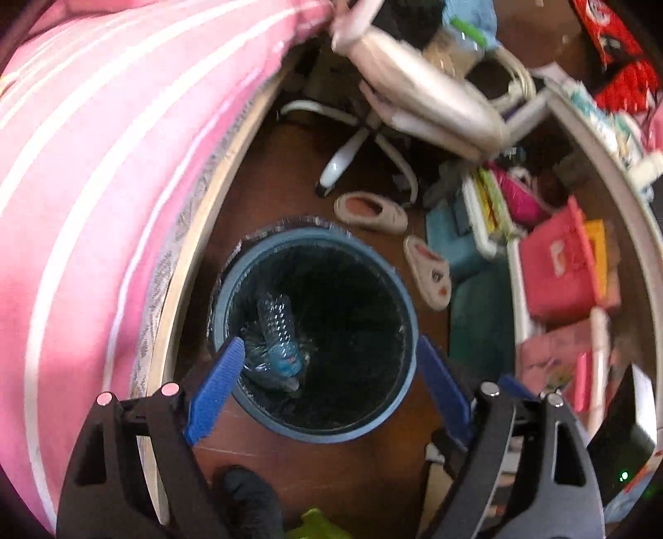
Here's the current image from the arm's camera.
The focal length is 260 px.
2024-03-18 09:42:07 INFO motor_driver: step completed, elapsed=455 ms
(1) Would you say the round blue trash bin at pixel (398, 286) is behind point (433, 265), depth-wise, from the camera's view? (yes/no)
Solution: No
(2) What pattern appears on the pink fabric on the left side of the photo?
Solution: White stripes
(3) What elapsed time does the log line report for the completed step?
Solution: 455 ms
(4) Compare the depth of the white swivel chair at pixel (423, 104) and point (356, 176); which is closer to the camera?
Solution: The white swivel chair at pixel (423, 104)
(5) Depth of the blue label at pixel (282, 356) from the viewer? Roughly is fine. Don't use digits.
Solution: Forty-five centimetres
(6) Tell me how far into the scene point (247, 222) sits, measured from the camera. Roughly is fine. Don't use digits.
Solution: Sixty-one centimetres
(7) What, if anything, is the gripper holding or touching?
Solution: The gripper appears to be holding nothing, as its jaws are open.
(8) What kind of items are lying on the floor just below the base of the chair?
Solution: A pair of slippers
